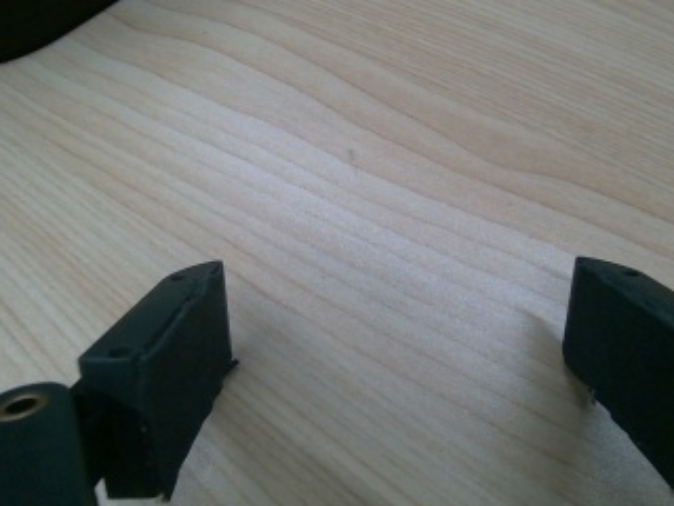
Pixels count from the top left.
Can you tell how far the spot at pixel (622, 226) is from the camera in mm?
118 mm
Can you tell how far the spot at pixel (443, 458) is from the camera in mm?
94 mm
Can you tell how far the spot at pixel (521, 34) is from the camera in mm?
157 mm
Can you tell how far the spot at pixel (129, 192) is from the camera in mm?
129 mm
